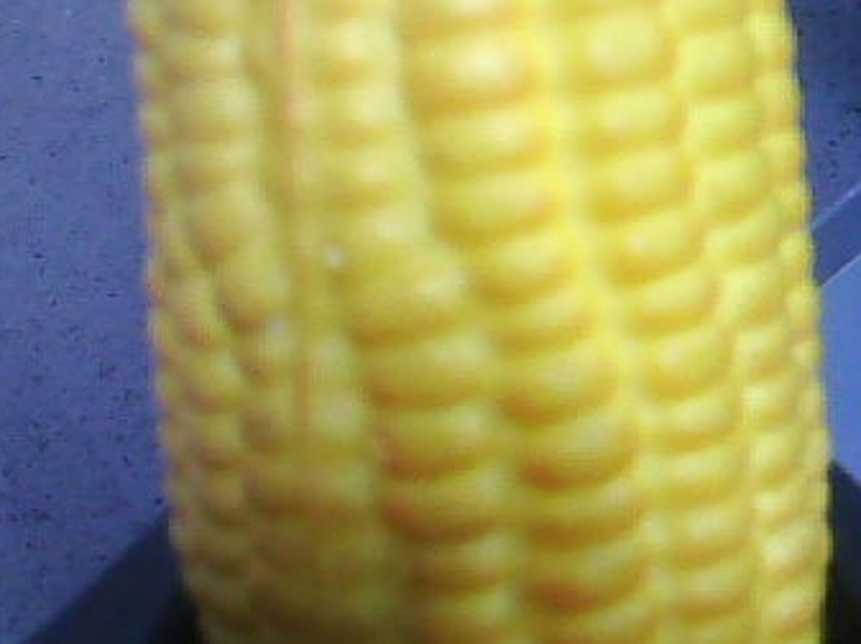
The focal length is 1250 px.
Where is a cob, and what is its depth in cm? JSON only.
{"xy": [489, 307], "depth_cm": 8.1}
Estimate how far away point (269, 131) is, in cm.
8.3
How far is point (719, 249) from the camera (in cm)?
8.4
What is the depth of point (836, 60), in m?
0.524
